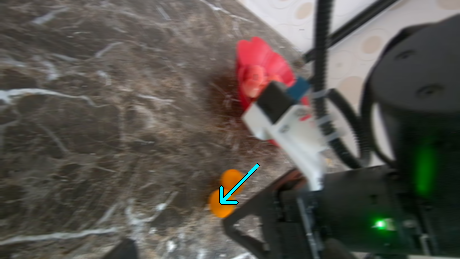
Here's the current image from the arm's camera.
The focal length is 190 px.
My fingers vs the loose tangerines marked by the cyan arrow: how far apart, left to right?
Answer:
My estimate is 0.9 centimeters left.
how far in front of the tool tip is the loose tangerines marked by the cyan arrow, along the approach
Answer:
Something like 11.3 centimeters.
